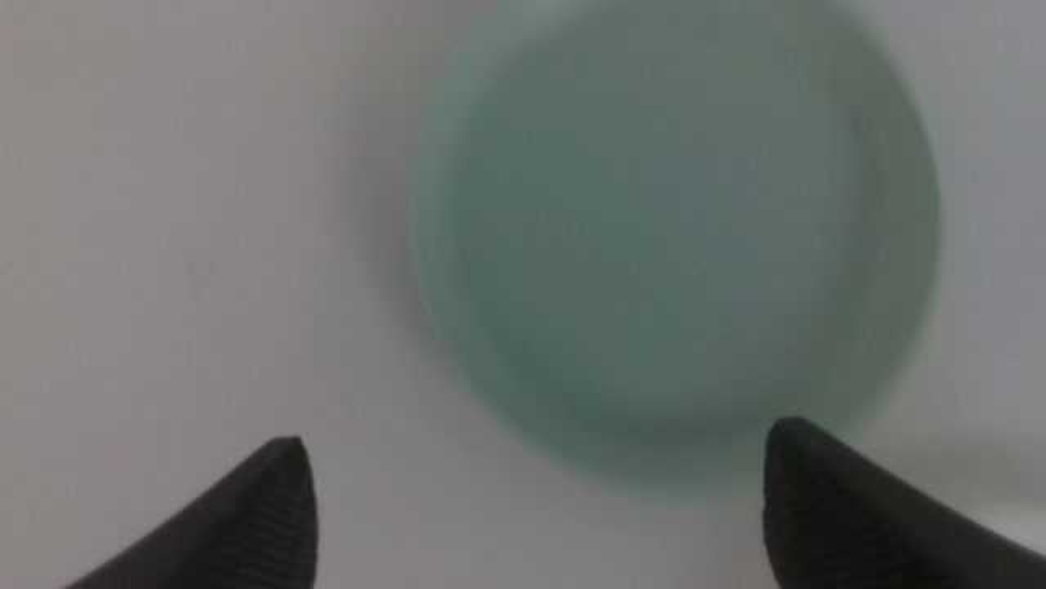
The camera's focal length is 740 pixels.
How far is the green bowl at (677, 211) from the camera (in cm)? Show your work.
Real size ~ 19.7 cm
Opposite edges: (414, 242), (937, 242)
Size in the image = 937 - 414 = 523 px
Distance from the camera = focal length * real size / size in the image = 740 * 19.7 / 523 = 27.9 cm
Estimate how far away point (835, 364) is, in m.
0.274
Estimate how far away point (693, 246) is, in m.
0.279
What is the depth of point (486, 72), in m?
0.287
